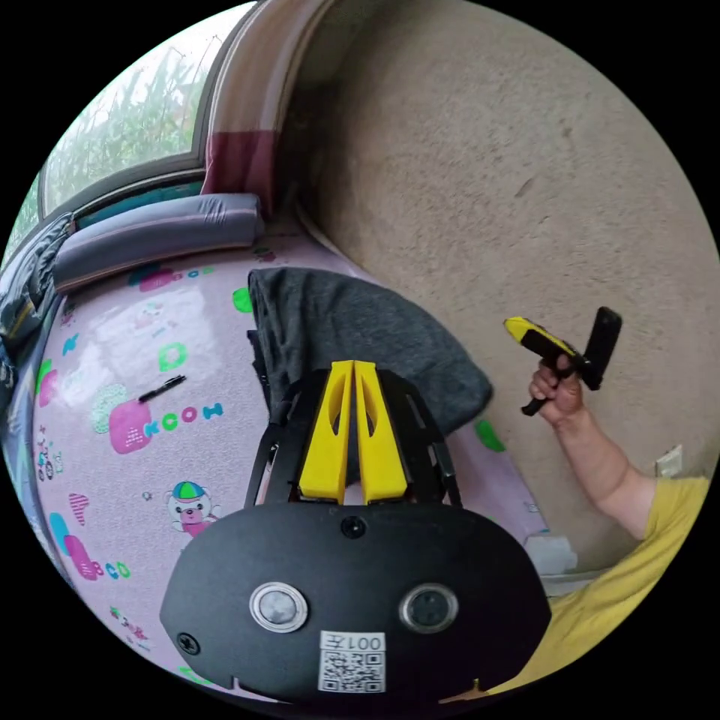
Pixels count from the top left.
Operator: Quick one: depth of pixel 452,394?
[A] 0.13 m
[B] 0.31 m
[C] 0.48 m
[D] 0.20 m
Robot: [B]
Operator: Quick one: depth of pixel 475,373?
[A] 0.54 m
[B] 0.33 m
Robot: [B]
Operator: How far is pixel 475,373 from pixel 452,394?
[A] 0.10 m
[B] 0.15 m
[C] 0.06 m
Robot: [C]
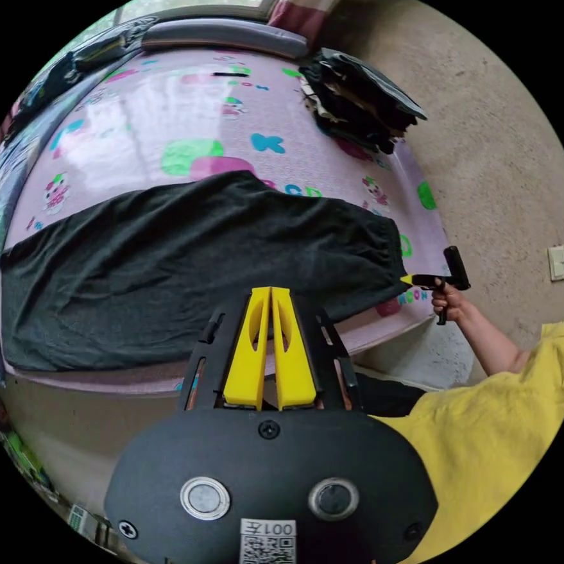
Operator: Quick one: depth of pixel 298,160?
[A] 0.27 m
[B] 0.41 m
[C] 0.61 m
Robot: [B]
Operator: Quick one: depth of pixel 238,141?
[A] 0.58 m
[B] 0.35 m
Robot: [B]
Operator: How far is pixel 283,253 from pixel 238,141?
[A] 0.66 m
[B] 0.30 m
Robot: [B]
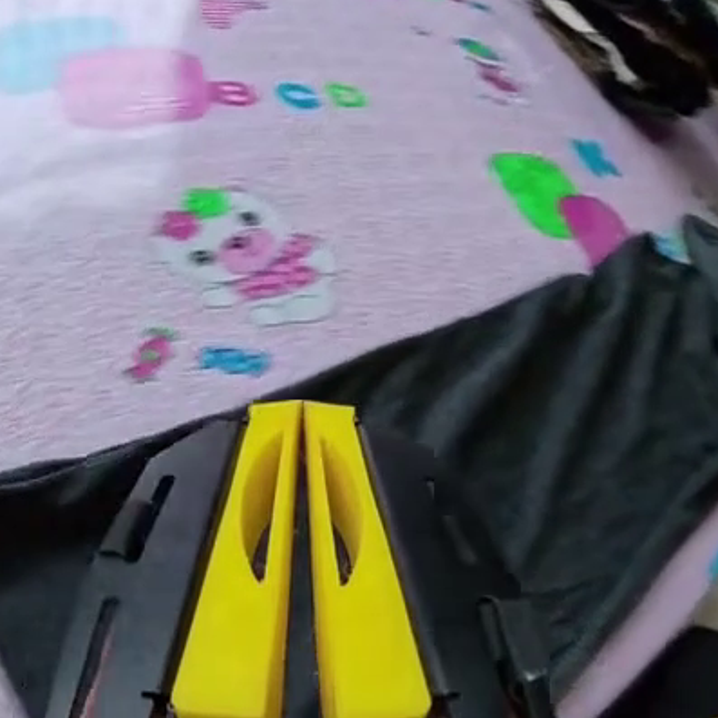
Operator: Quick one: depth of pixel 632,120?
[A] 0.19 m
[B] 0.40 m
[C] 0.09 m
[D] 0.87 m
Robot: [D]
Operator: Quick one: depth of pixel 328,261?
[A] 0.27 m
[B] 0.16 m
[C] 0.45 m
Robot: [C]
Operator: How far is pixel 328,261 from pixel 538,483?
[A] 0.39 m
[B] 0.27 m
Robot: [B]
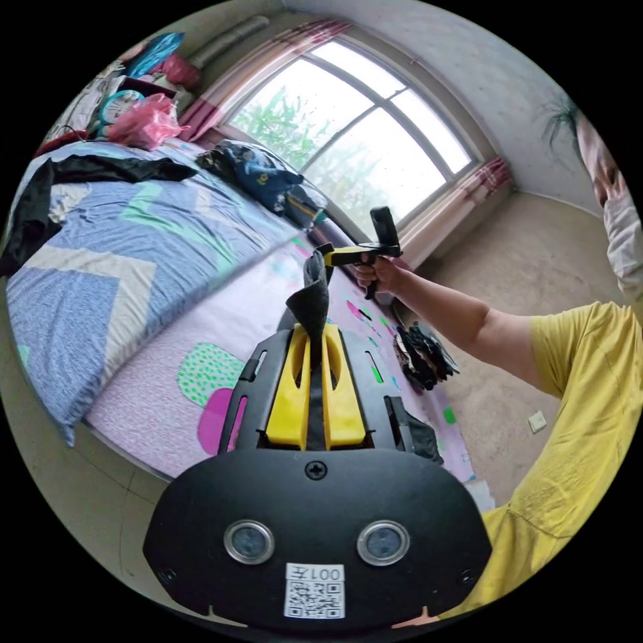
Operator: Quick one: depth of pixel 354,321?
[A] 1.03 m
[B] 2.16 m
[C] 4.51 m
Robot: [A]
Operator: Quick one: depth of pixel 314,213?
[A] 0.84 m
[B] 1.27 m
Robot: [B]
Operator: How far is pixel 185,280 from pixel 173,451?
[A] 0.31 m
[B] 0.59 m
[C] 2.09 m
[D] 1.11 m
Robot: [A]
